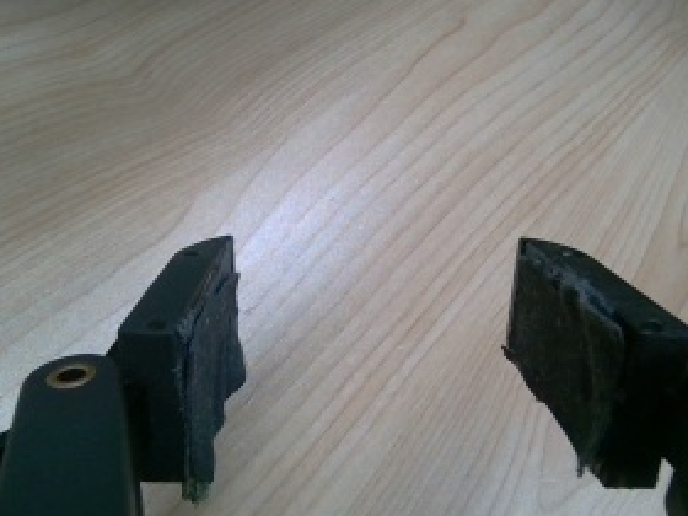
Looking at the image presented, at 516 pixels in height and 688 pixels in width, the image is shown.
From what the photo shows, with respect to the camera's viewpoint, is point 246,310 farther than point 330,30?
No

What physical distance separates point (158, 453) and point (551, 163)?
18.8 cm

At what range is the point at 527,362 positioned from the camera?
10.0 centimetres

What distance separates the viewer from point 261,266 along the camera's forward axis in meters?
0.153

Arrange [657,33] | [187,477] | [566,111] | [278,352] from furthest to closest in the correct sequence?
[657,33]
[566,111]
[278,352]
[187,477]

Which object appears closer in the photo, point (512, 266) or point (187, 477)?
point (187, 477)

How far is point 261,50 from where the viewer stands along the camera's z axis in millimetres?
192

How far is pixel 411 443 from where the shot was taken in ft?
0.469

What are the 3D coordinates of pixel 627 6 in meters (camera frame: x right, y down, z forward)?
(0.150, -0.133, 0.289)

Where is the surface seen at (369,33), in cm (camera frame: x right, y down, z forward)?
(1.0, -8.9, 21.4)

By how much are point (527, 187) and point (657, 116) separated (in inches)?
3.87

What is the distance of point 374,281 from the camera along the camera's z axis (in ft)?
0.534

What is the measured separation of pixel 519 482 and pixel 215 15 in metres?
0.183

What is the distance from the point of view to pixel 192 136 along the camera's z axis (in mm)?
166

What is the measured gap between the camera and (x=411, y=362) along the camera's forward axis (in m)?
0.154

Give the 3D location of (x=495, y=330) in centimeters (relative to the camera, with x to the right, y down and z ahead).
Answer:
(4.7, 2.3, 16.8)

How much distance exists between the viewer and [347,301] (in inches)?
6.16

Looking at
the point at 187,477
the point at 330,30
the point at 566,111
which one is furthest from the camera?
the point at 566,111

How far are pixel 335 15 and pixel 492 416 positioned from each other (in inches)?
6.29

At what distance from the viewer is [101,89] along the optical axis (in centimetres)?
16.3

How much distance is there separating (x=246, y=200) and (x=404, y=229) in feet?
0.169

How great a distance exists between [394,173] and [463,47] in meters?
0.081

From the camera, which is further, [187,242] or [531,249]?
[187,242]
